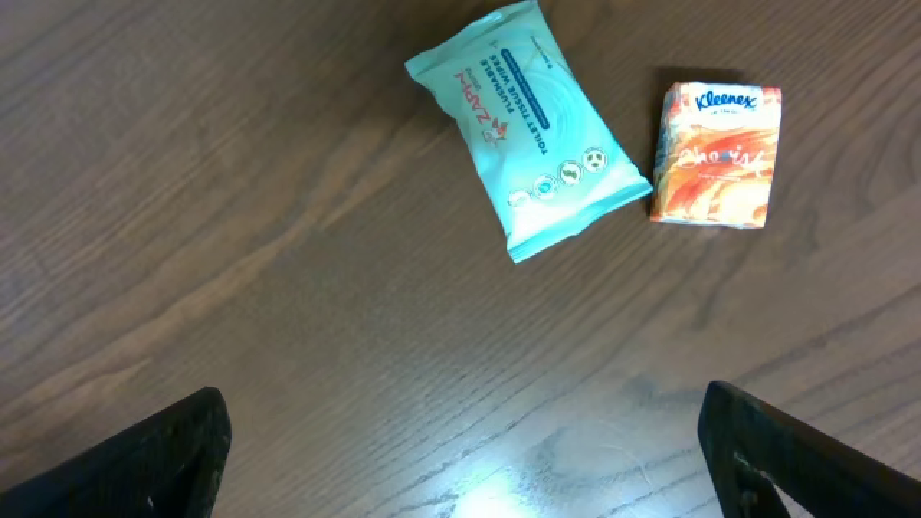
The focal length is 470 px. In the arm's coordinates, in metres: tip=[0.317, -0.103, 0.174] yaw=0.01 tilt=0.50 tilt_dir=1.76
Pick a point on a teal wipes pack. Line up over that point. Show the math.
Teal wipes pack: pixel (561, 177)
Going straight down, the gripper lands at: (487, 335)
Error right in the image ≈ 0.041 m
Error up in the image ≈ 0.088 m
Image right, in the arm's axes = (cos(yaw), sin(yaw)) = (cos(0.01), sin(0.01)) = (1.000, 0.010)
Image up, in the arm's axes = (-sin(yaw), cos(yaw)) = (-0.010, 1.000)
Move = error right * image right + error up * image up = 0.041 * (1.000, 0.010) + 0.088 * (-0.010, 1.000) = (0.040, 0.088) m
Goal = tip + move = (0.317, -0.103) + (0.040, 0.088) = (0.357, -0.015) m
Length of the move = sqrt(0.040^2 + 0.088^2) = 0.097 m
Lined up already (within 0.02 m)? 0.097 >= 0.02, so no
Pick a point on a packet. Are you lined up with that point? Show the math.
Packet: pixel (721, 117)
Going straight down, the gripper lands at: (487, 335)
Error right in the image ≈ 0.122 m
Error up in the image ≈ 0.117 m
Image right, in the arm's axes = (cos(yaw), sin(yaw)) = (cos(0.01), sin(0.01)) = (1.000, 0.010)
Image up, in the arm's axes = (-sin(yaw), cos(yaw)) = (-0.010, 1.000)
Move = error right * image right + error up * image up = 0.122 * (1.000, 0.010) + 0.117 * (-0.010, 1.000) = (0.121, 0.118) m
Goal = tip + move = (0.317, -0.103) + (0.121, 0.118) = (0.438, 0.015) m
Length of the move = sqrt(0.121^2 + 0.118^2) = 0.169 m
Lined up (within 0.02 m)? 0.169 >= 0.02, so no
